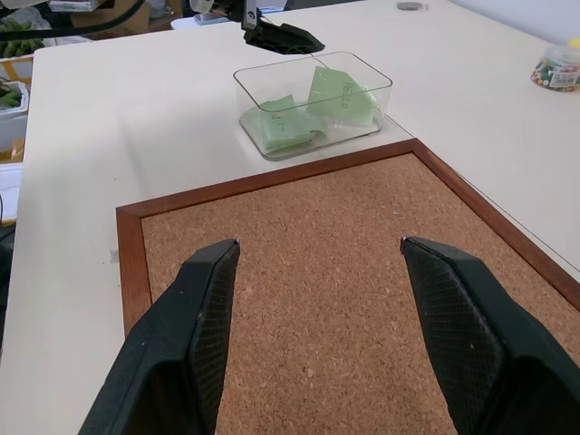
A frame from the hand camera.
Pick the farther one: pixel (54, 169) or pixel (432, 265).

Pixel (54, 169) sits farther back.

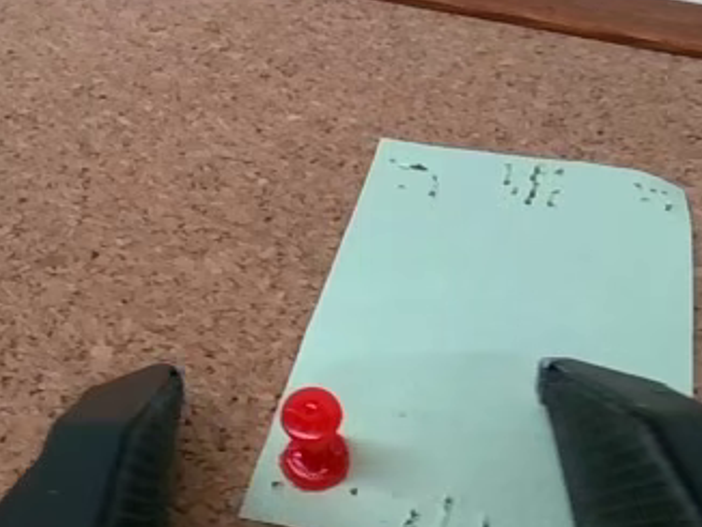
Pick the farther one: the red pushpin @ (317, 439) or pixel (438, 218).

Pixel (438, 218) sits farther back.

